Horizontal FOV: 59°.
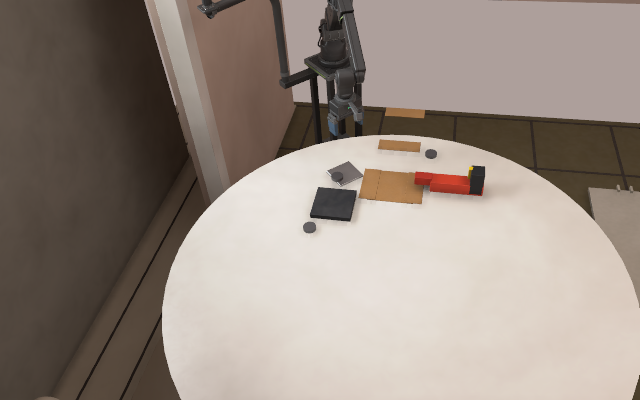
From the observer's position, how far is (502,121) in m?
3.45

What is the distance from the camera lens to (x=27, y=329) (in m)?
2.13

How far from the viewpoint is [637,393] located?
2.16m

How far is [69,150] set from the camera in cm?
227.6

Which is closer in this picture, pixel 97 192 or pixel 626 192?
pixel 97 192

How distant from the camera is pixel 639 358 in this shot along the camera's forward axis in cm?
147.0

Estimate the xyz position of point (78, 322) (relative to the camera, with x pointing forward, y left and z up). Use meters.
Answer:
(2.447, 1.051, -0.533)

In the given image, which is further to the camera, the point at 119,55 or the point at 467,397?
the point at 119,55

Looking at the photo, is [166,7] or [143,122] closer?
[166,7]

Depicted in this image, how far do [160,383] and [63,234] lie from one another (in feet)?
2.38

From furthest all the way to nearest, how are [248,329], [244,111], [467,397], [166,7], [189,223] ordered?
[189,223] → [244,111] → [166,7] → [248,329] → [467,397]

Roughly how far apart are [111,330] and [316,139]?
1.27m

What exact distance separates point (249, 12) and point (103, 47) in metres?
0.69

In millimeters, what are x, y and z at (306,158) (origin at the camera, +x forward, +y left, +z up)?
(2155, 52, 159)

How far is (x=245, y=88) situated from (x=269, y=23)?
0.49 metres

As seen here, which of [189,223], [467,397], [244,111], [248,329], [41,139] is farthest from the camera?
[189,223]

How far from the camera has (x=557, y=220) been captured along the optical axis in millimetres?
1839

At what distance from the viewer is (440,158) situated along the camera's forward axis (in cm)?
210.2

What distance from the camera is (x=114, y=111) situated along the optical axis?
2.56 metres

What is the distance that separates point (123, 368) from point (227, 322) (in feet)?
3.26

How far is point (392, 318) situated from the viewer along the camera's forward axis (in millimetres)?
1609

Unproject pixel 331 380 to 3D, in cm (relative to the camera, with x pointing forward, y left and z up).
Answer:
(148.3, -3.0, -47.6)

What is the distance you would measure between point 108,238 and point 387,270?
4.862ft
